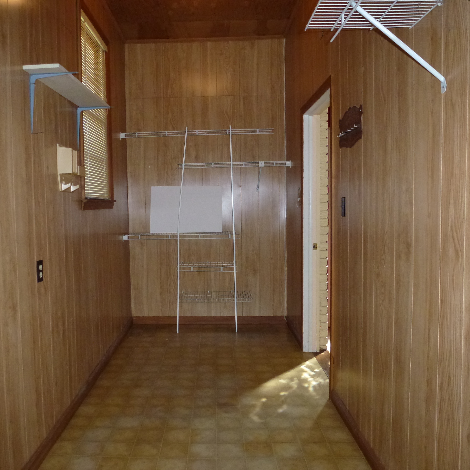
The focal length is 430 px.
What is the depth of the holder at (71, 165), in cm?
271.1
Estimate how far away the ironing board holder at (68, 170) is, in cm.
271.1
